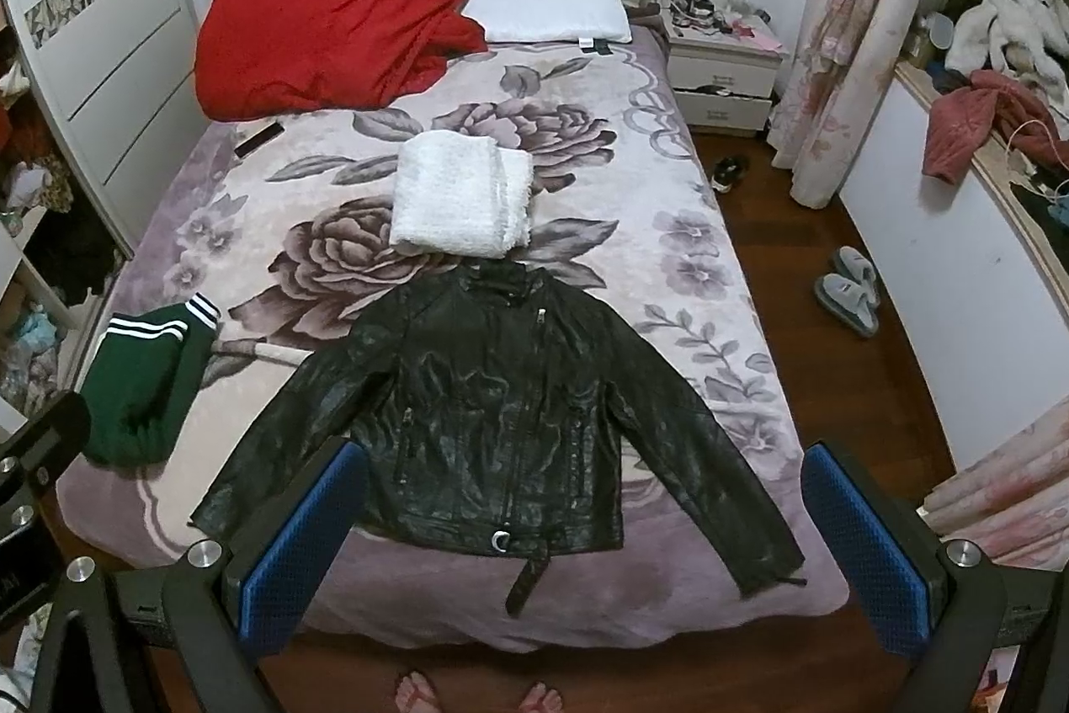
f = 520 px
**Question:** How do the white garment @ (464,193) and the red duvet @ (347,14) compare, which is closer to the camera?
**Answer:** the white garment

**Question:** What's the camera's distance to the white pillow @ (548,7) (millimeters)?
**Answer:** 1550 mm

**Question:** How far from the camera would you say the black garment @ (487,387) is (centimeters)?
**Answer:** 80.6 cm

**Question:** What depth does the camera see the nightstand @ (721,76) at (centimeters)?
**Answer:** 185.3 cm

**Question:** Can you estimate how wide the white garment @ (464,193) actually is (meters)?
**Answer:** 0.266 m

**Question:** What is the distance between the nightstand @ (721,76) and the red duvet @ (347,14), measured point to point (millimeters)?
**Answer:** 1381 mm

